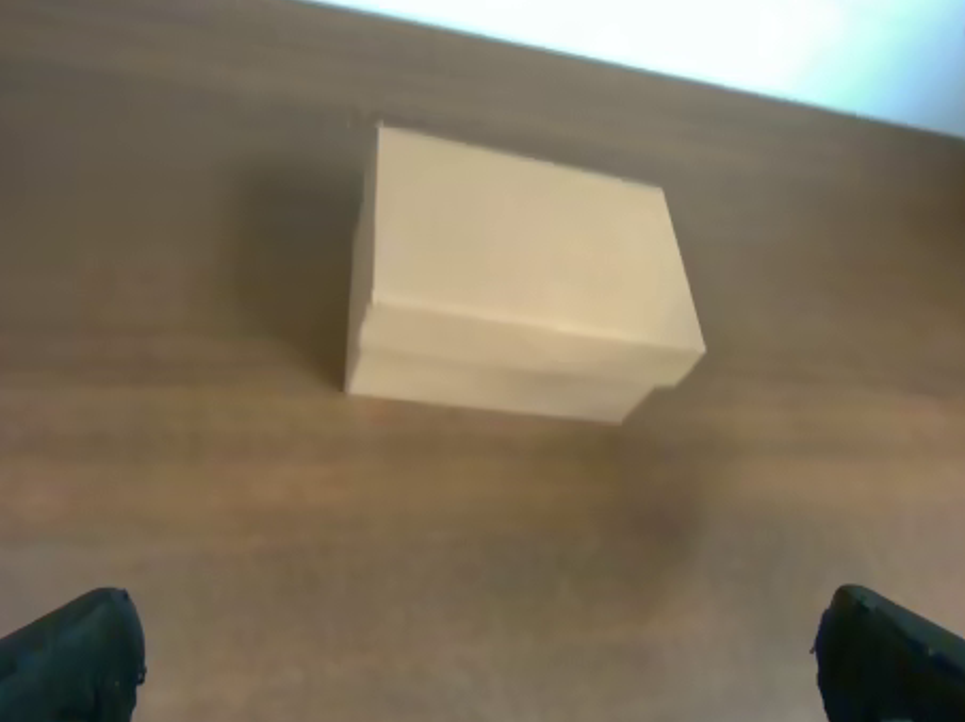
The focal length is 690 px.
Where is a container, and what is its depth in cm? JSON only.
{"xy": [518, 280], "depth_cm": 38.1}
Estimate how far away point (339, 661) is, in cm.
34.6
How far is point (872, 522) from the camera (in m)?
0.512
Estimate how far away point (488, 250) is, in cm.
38.6
